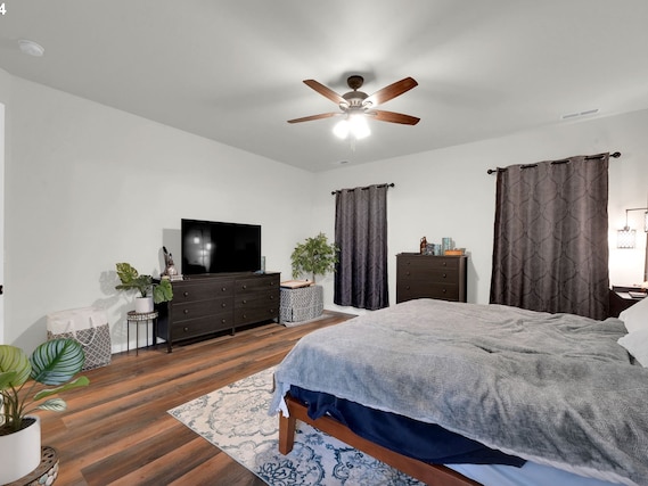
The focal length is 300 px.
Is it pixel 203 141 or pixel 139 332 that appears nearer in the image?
pixel 139 332

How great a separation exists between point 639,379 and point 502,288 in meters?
2.91

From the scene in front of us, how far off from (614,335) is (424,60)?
2.29 m

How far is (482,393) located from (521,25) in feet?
7.32

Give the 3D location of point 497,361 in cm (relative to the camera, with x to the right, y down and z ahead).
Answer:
(81, 56, 143)

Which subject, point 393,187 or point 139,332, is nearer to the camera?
point 139,332

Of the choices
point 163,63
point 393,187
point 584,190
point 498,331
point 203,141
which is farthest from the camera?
point 393,187

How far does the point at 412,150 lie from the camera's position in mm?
4655

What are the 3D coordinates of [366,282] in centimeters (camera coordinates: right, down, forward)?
(71, 68, 516)

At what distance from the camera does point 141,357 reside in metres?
3.19

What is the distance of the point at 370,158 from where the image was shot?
5.07m

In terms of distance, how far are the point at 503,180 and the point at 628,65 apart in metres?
1.67

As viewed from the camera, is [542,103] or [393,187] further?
[393,187]

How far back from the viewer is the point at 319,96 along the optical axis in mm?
2906

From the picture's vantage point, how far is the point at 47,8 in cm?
183

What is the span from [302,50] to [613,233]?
378 cm

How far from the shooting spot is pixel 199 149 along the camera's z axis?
408 centimetres

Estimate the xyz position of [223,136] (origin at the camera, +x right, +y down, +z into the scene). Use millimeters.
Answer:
(-1361, -1447, 4050)

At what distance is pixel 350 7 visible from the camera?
181cm

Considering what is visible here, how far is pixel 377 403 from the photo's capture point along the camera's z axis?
1.41 m

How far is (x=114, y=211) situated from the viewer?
3304mm

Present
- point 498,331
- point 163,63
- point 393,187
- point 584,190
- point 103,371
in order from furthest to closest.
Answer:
point 393,187
point 584,190
point 103,371
point 163,63
point 498,331

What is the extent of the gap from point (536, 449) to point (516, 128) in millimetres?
3748
